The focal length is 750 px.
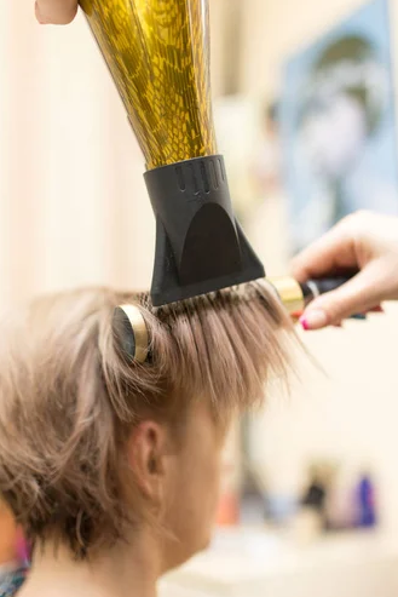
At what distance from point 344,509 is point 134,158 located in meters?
1.10

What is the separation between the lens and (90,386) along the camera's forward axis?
0.75 metres

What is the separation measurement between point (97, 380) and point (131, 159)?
143cm

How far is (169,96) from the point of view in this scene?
0.55 m

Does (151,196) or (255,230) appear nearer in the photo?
(151,196)

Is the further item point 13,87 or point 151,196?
point 13,87

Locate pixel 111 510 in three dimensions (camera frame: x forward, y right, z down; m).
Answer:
(0.78, -0.09, 0.22)

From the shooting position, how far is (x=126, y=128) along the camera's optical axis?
6.83ft

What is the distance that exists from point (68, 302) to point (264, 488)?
1540mm

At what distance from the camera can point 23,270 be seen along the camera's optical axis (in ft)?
6.27

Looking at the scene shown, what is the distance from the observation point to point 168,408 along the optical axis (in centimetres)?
79

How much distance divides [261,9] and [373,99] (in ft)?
2.27

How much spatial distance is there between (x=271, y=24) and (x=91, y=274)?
0.97 m

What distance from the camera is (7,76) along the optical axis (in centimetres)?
187

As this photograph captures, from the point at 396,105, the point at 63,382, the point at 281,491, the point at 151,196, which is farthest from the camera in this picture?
the point at 281,491

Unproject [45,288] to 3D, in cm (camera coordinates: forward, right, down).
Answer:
(193, -40, -2)

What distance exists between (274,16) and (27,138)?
88 centimetres

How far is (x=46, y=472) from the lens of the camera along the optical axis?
0.78 meters

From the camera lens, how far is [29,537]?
846 millimetres

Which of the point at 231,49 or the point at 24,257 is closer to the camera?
the point at 24,257

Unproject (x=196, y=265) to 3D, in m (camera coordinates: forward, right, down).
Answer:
(0.61, 0.00, -0.03)

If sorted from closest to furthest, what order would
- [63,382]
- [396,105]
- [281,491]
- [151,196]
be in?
[151,196] → [63,382] → [396,105] → [281,491]

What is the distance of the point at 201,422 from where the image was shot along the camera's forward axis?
2.70ft
